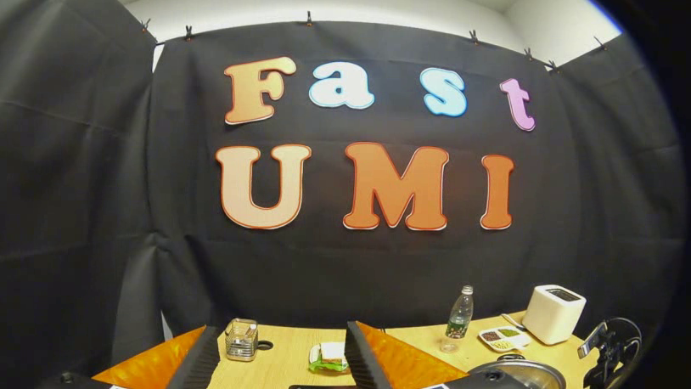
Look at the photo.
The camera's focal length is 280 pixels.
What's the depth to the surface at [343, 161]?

90.8 centimeters

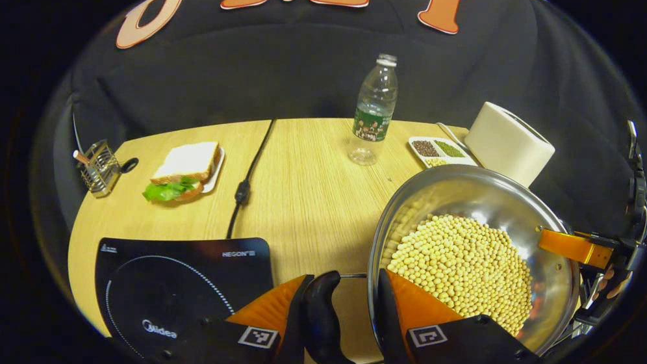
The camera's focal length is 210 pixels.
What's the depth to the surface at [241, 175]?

33.5 centimeters

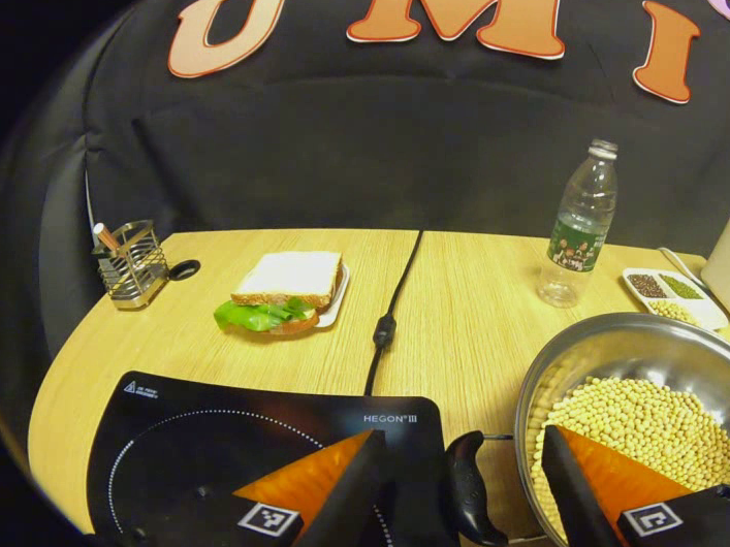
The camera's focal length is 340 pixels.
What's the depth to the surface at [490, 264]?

44.0 centimeters

